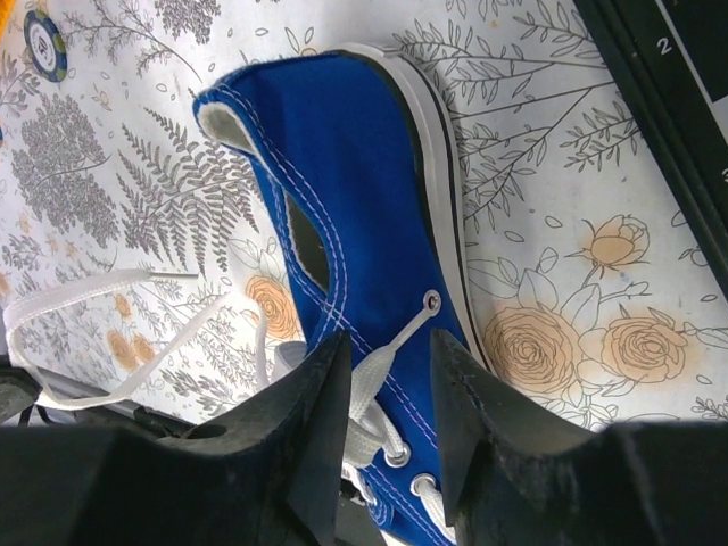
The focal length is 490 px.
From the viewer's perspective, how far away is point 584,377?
181 mm

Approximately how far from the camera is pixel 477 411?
82 millimetres

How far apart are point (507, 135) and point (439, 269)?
2.01 inches

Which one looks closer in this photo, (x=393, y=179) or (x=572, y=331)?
(x=393, y=179)

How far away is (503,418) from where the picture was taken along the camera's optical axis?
3.11 inches

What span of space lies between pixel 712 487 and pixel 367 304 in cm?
12.6

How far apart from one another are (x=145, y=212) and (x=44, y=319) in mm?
276

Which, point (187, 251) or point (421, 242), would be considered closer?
point (421, 242)

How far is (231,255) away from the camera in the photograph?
282 mm

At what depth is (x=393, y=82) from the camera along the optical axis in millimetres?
155

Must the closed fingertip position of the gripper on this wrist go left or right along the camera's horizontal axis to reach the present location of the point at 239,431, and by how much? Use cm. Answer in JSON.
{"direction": "left", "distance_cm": 2.6}

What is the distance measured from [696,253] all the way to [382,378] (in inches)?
4.10

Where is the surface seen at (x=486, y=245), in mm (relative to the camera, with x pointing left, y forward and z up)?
(-47, 185, 11)

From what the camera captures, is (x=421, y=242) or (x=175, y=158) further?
(x=175, y=158)

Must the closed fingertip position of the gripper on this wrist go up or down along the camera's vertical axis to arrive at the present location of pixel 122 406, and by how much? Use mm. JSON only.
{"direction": "down", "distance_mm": 107}

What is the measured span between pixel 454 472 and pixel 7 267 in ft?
1.86

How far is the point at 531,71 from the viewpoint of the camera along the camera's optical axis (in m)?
0.15

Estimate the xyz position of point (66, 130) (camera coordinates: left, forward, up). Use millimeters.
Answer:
(198, 338, 95)

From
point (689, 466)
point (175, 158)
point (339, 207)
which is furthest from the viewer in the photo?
point (175, 158)

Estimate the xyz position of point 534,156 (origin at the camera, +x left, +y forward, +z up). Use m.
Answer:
(-0.057, 0.162, 0.039)

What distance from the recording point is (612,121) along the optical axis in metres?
0.14

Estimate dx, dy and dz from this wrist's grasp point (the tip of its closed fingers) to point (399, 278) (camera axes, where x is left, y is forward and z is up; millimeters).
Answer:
(-3, 5, 18)

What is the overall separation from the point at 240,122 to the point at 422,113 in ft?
0.20

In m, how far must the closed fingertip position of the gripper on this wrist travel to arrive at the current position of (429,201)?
0.05

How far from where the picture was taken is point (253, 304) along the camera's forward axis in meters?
0.29

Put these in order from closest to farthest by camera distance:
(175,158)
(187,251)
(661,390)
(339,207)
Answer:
(339,207)
(661,390)
(175,158)
(187,251)

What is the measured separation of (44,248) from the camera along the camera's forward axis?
0.44 metres
